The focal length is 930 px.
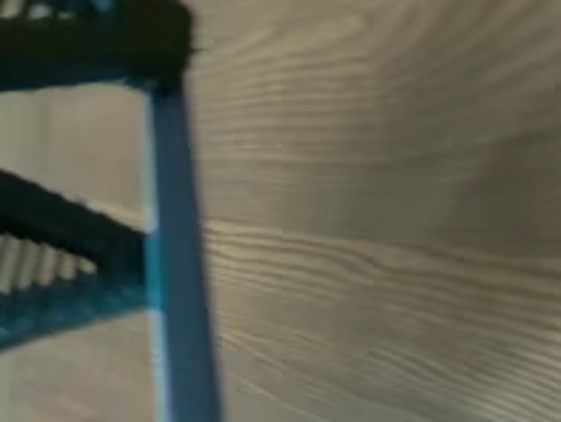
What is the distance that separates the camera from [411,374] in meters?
0.443

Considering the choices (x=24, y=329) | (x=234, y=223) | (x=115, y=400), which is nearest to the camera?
(x=24, y=329)

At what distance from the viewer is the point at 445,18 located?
1.464ft

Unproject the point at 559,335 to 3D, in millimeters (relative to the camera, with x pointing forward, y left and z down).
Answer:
(372, -115, 51)

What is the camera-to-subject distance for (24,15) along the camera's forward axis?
0.537ft

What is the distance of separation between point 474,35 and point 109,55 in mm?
299

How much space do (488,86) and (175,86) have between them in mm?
277

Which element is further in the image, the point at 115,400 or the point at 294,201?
the point at 115,400

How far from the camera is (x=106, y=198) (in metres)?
0.771

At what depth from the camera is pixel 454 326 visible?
0.421 meters

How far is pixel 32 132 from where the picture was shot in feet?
2.971

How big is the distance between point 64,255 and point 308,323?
0.294m

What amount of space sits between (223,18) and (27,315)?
0.440 meters

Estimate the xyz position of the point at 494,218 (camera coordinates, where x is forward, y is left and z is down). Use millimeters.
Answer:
(407, -96, 3)

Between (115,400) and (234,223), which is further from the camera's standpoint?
(115,400)

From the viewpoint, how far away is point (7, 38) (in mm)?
153

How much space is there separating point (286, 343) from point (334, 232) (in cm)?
7.4

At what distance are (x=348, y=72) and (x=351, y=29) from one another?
2.4 centimetres

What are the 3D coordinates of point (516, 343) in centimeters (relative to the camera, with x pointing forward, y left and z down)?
(39.0, -10.2, 5.7)

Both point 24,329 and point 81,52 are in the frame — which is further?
point 24,329

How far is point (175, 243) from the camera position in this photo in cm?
15.7

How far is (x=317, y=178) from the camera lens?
20.62 inches

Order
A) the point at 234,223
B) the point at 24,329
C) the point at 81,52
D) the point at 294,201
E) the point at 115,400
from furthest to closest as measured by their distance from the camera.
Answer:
the point at 115,400 → the point at 234,223 → the point at 294,201 → the point at 24,329 → the point at 81,52
